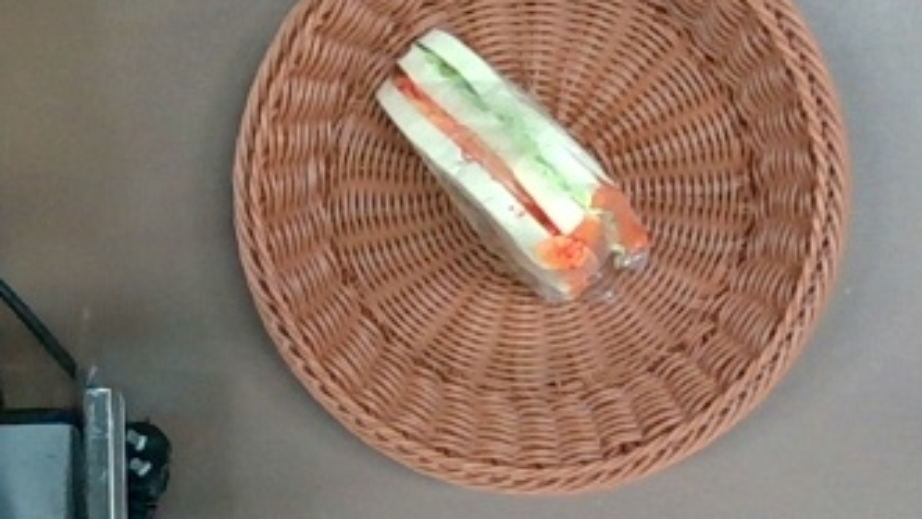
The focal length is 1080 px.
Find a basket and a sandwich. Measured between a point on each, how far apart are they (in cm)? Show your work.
Basket: pixel (384, 342), depth ≈ 57.7 cm
Sandwich: pixel (506, 167), depth ≈ 46.6 cm
Gap across the image ≈ 9.7 cm
Depth gap = 57.7 - 46.6 = 11.1 cm
Total distance = sqrt(gap across the image^2 + depth gap^2) = sqrt(9.7^2 + 11.1^2) = 14.7 cm
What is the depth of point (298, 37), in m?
0.511
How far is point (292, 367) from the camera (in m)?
0.547
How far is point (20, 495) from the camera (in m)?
0.562
